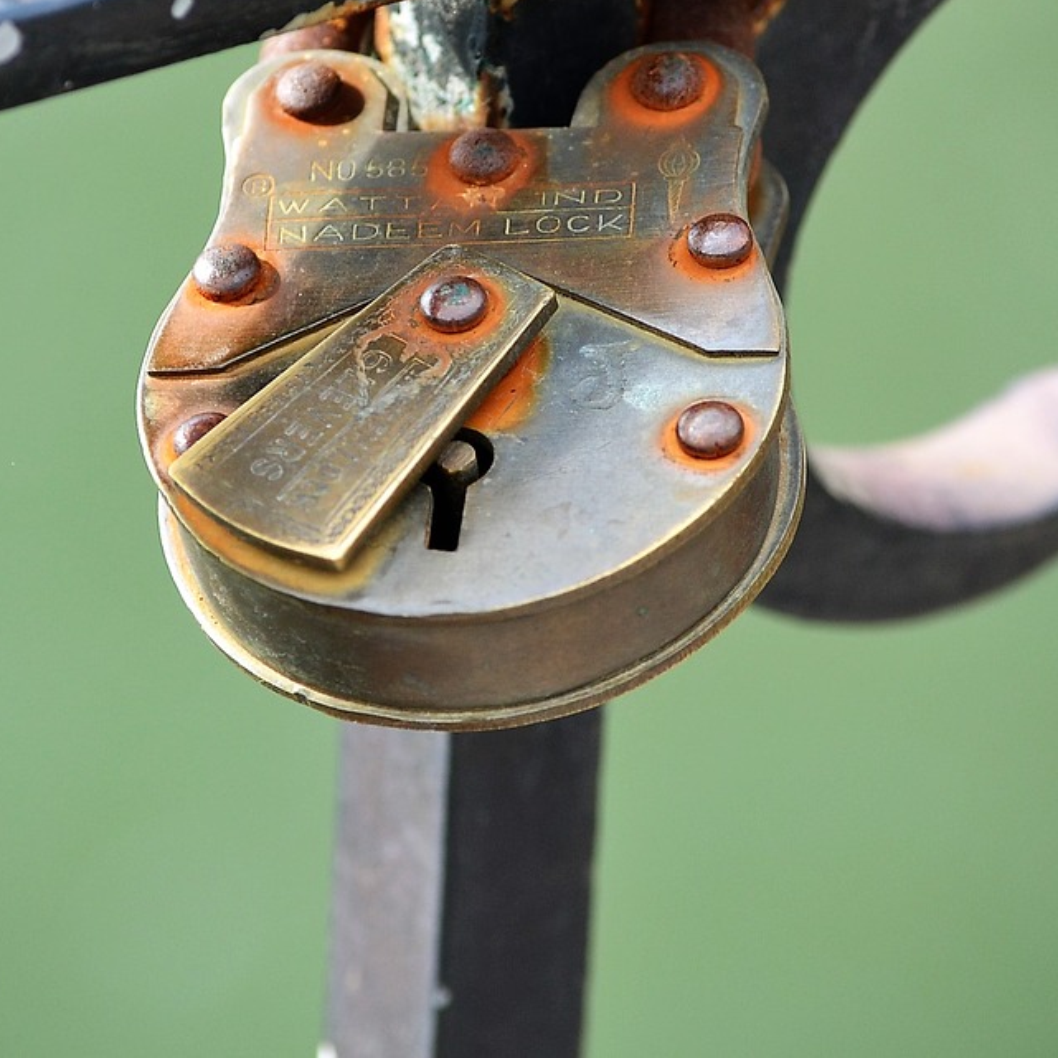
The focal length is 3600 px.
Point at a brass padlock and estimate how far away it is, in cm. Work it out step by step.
Pixel: (476, 395)
Endpoints: (261, 674), (730, 51)
Span in pixels = sqrt((730 - 261)^2 + (674 - 51)^2) = 780 px
Physical span ≈ 8.1 cm
Distance = focal length * physical span / span in pixels = 3600 * 8.1 / 780 = 37.4 cm
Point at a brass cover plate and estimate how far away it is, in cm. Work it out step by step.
Pixel: (360, 416)
Endpoints: (225, 525), (529, 276)
Span in pixels = sqrt((529 - 225)^2 + (525 - 276)^2) = 393 px
Physical span ≈ 4.0 cm
Distance = focal length * physical span / span in pixels = 3600 * 4.0 / 393 = 36.6 cm
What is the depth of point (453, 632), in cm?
35.8
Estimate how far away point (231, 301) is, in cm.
38.0
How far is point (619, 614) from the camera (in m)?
0.363
